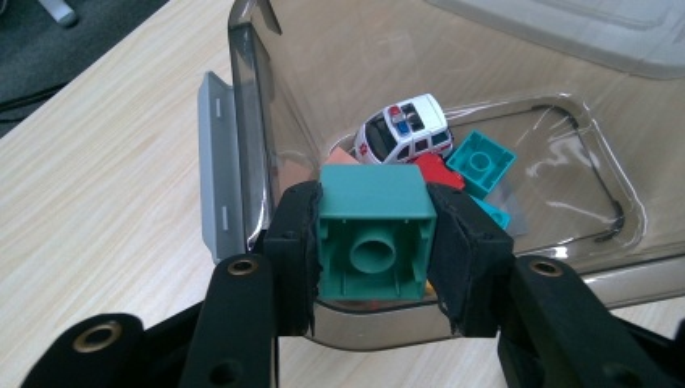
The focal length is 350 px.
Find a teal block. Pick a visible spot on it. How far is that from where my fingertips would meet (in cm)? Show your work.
Where the fingertips would meet: at (372, 217), depth ≈ 11.4 cm
Teal block: at (482, 159), depth ≈ 22.5 cm
Forward = object depth - fingertip depth = 22.5 - 11.4 = 11.1 cm
Right of the fingertips ≈ 8.0 cm
Down from the fingertips ≈ -3.0 cm
Distance = √(forward² + right² + down²) = √(11.1² + 8.0² + (-3.0)²) = 14.0 cm
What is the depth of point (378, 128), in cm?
22.6
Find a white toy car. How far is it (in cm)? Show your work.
Pixel: (406, 133)
Edge pixels: (356, 138), (446, 123)
Size in pixels = √((446 - 356)² + (138 - 123)²) = 91 px
Actual size ≈ 6.0 cm
Depth = focal length × actual size / size in pixels = 350 × 6.0 / 91 = 23.1 cm
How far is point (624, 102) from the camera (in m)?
0.255
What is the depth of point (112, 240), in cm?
25.7
